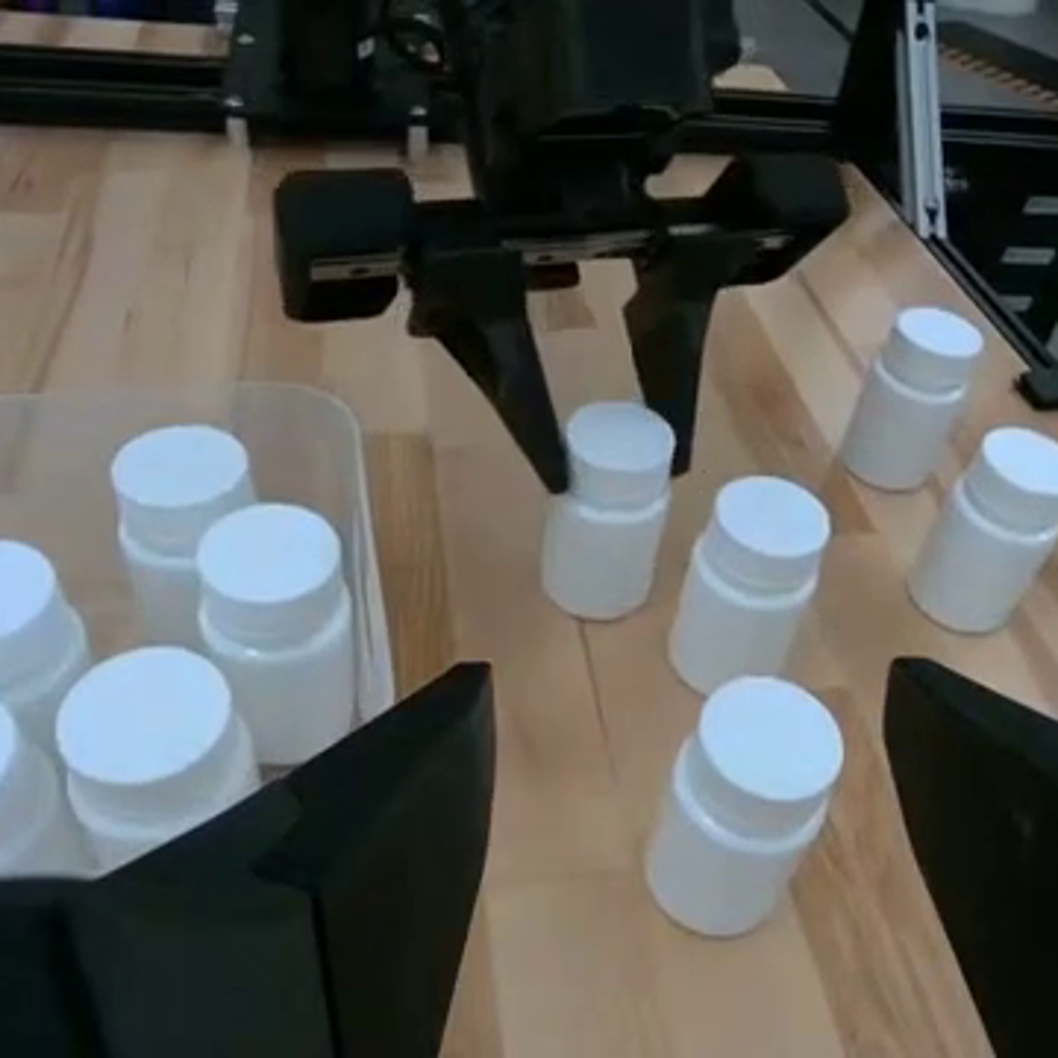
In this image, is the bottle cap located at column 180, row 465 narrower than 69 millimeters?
Yes.
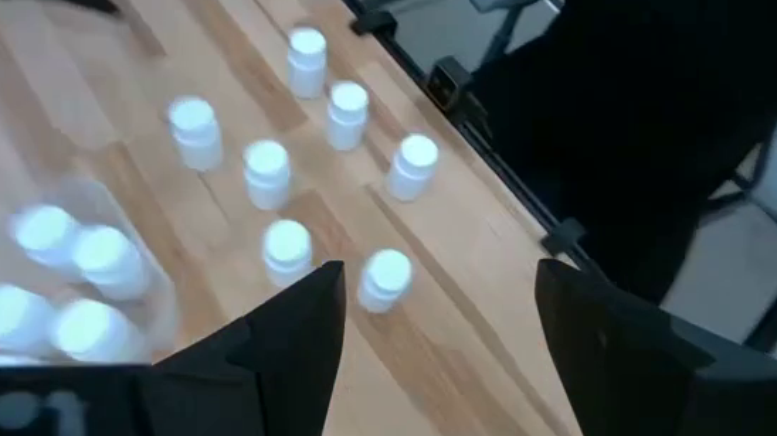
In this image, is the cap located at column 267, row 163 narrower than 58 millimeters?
Yes.
